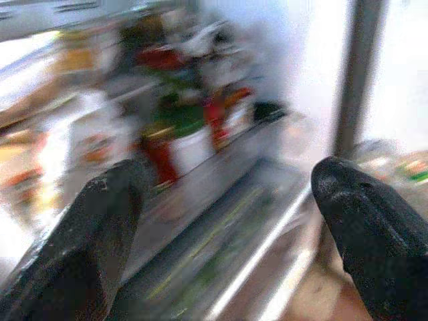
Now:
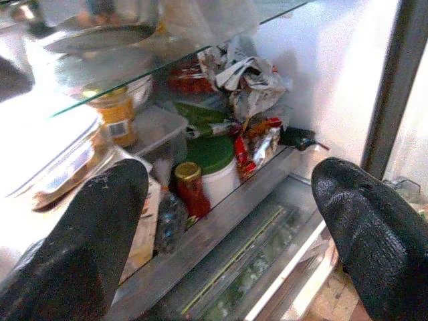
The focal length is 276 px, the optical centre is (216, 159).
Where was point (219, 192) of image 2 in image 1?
[190, 159]
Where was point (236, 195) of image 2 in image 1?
[209, 167]
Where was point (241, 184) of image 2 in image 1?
[213, 155]
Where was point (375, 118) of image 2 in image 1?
[343, 80]
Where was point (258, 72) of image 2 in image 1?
[227, 39]
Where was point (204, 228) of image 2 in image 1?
[175, 199]
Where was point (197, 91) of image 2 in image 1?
[166, 64]
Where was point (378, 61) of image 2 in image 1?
[342, 20]
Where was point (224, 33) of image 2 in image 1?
out of view
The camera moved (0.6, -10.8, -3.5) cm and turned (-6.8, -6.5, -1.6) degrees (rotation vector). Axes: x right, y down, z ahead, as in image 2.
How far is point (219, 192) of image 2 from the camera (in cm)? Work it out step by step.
Same point in image 1: (190, 159)
Lens distortion: small
With the camera's turn undone = (190, 159) rotated by (6.8, 6.5, 1.6) degrees = (222, 126)
Shift in y = 126 - 192 = -66 px
Pixels from centre = 126 - 159 = -33 px
Depth = (focal length × move down - pixels from centre × move ahead) / shift = (276 × (-10.8) - (-33) × (-3.5)) / (-66) = (-2980.8 - 115.5) / (-66) = -3096.3 / (-66) = 46.9 cm
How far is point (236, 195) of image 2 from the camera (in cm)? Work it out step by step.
Same point in image 1: (209, 167)
Lens distortion: small
With the camera's turn undone = (209, 167) rotated by (6.8, 6.5, 1.6) degrees = (241, 134)
Shift in y = 134 - 195 = -61 px
Pixels from centre = 134 - 159 = -25 px
Depth = (focal length × move down - pixels from centre × move ahead) / shift = (276 × (-10.8) - (-25) × (-3.5)) / (-61) = (-2980.8 - 87.5) / (-61) = -3068.3 / (-61) = 50.3 cm
